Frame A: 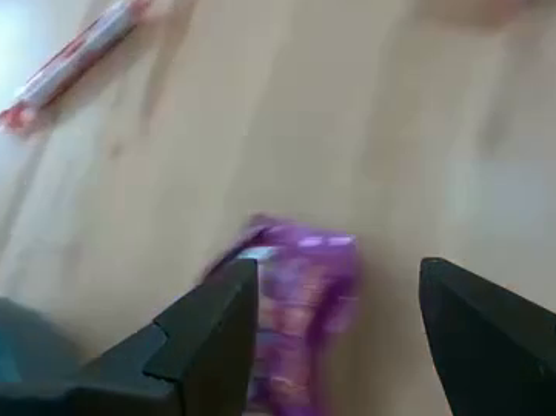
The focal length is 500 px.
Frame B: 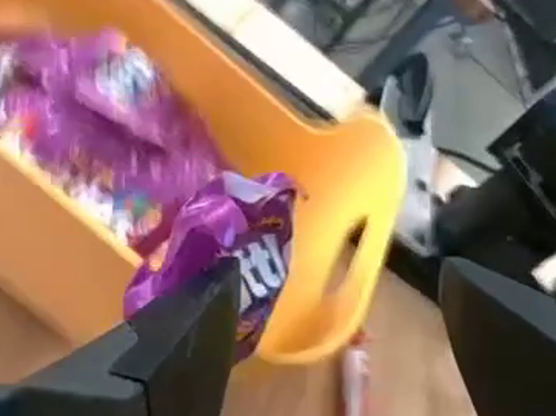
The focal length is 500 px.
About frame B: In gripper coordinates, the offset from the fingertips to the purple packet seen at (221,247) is 2.6cm to the left, 1.2cm up and 0.8cm back.
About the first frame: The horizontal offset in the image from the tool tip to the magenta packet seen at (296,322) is 1.2cm to the left.
